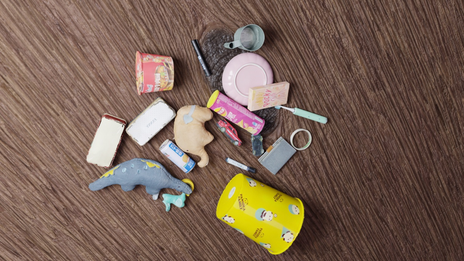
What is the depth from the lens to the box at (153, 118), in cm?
114.5
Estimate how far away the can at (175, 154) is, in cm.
119.8
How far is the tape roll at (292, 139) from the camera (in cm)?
131.1
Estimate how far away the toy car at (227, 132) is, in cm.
121.9
